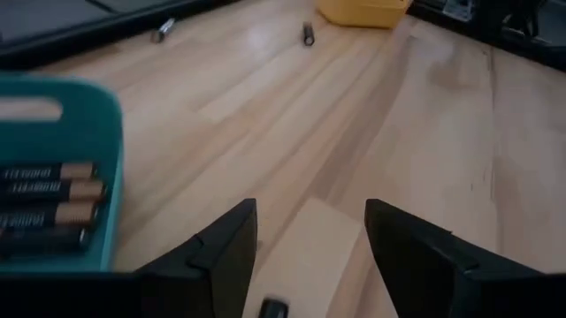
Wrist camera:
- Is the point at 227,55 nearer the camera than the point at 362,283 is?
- Nope.
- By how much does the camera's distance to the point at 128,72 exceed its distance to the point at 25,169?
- 106 mm.
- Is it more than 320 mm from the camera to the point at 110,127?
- Nope.
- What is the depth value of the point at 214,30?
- 355 mm.
